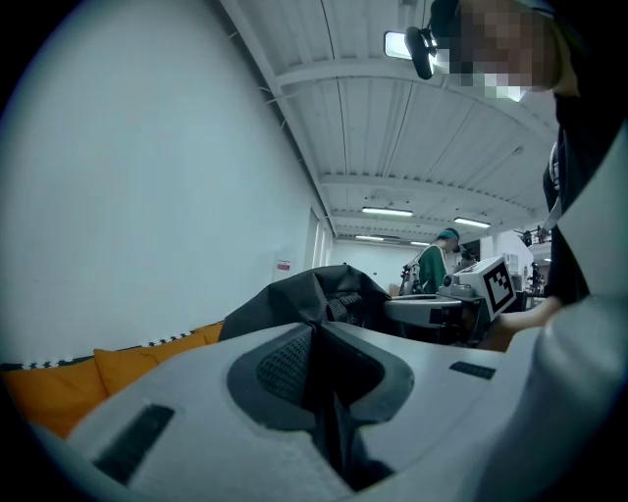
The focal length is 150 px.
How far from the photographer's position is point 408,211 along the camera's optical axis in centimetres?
288.0

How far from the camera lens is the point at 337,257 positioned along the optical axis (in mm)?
5655

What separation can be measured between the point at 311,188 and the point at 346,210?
163.8 cm

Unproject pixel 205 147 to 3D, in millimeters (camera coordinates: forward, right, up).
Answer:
(673, -648, 624)

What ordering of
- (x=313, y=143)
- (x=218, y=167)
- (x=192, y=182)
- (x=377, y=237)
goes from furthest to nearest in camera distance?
(x=377, y=237) > (x=313, y=143) > (x=218, y=167) > (x=192, y=182)

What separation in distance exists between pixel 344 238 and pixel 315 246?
1862mm

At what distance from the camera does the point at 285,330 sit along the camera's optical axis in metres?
0.09

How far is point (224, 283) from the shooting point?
97.5cm

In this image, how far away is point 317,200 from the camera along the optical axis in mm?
3389

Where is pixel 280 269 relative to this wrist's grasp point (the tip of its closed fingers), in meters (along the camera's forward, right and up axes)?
(1.487, -0.367, -0.152)

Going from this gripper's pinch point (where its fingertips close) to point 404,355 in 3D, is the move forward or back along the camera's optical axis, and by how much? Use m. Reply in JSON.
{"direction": "back", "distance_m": 0.052}

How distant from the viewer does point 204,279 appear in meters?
0.81

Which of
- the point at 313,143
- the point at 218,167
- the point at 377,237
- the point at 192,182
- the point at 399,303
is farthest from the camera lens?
the point at 377,237

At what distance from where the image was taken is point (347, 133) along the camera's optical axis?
1.61m

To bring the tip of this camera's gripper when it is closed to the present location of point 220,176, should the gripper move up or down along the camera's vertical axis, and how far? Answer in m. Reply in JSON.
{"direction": "up", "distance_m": 0.546}

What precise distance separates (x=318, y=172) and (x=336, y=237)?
3.36 meters

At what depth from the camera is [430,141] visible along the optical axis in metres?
1.36

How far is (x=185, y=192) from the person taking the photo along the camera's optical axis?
2.066ft

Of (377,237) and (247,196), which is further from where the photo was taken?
(377,237)

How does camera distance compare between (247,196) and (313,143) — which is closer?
(247,196)

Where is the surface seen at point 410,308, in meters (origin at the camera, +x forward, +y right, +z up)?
(0.156, 0.120, -0.071)

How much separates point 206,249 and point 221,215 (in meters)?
0.26

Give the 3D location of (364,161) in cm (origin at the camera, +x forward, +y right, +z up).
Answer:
(208.1, 81.9, 142.0)

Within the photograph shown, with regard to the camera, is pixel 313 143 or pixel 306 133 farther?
pixel 313 143

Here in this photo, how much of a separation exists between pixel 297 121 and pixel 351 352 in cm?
204.7

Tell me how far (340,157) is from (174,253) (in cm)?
239.5

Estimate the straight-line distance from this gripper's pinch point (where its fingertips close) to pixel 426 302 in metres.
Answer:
0.14
